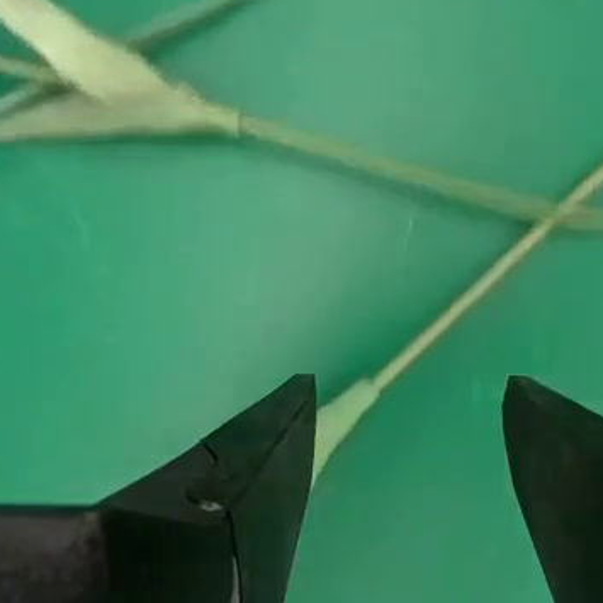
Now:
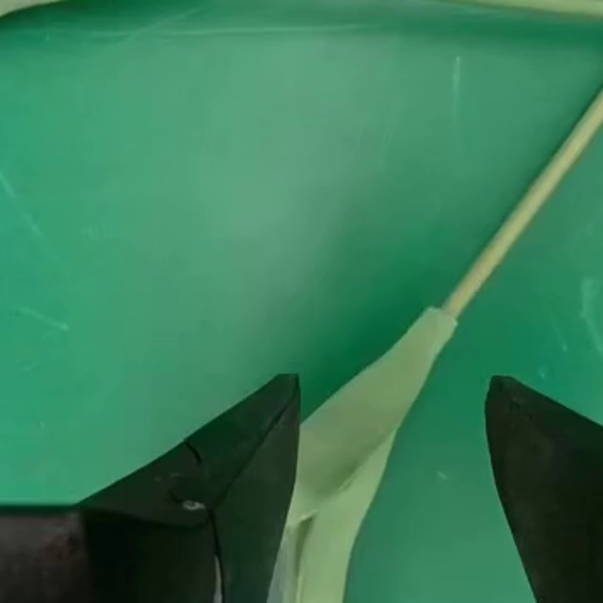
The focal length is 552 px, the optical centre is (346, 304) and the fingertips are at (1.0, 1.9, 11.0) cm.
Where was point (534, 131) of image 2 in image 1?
[455, 272]
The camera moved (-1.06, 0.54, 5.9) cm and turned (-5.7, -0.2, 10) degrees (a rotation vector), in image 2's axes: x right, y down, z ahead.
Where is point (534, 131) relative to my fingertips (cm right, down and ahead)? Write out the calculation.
In image 1: (455, 272)
Lens distortion: small
Without the rotation = (455, 272) rotated by (5.7, 0.2, -10) degrees = (446, 198)
Shift in x = 446 − 534 = -88 px
Pixels from centre = 446 − 346 = 100 px
Depth = (focal length × move right − pixels from centre × move ahead) / shift = (552 × (-1.06) − 100 × 5.9) / (-88) = (-585.12 − 590) / (-88) = -1175.12 / (-88) = 13.4 cm
Right of the camera = (x − centre x) × depth / focal length = (534 − 346) × 13.4 / 552 = 4.6 cm
Down from the camera = (y − centre y) × depth / focal length = (131 − 304) × 13.4 / 552 = -4.2 cm
Offset = (right, down, depth) − fingertips = (4.6, -4.2, 13.4) − (1.0, 1.9, 11.0) = (3.6, -6.1, 2.4) cm
Between the fingers? no
